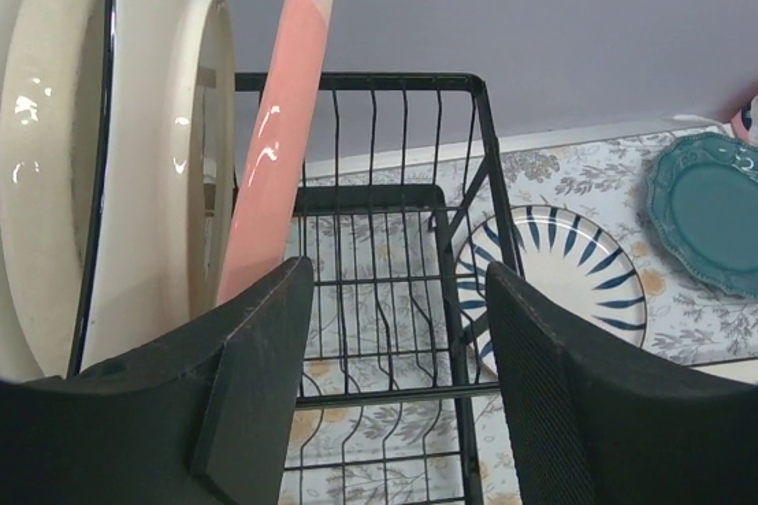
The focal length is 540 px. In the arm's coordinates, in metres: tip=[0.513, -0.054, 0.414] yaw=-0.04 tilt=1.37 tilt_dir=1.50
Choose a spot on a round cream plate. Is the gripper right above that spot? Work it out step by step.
Round cream plate: pixel (49, 110)
Going straight down, the gripper lands at: (351, 421)
Offset right in the picture ~ -0.103 m
Offset up in the picture ~ 0.045 m
Picture right, in the arm's axes = (cos(yaw), sin(yaw)) = (cos(-0.04), sin(-0.04)) = (0.999, -0.040)
Picture up, in the arm's axes = (-sin(yaw), cos(yaw)) = (0.040, 0.999)
Move = offset right * picture right + offset up * picture up = -0.103 * (0.999, -0.040) + 0.045 * (0.040, 0.999) = (-0.101, 0.049) m
New position = tip + move = (0.513, -0.054) + (-0.101, 0.049) = (0.412, -0.005) m
Length of the move = sqrt((-0.101)**2 + 0.049**2) = 0.112 m
Lined up (within 0.02 m)? 0.112 >= 0.02, so no
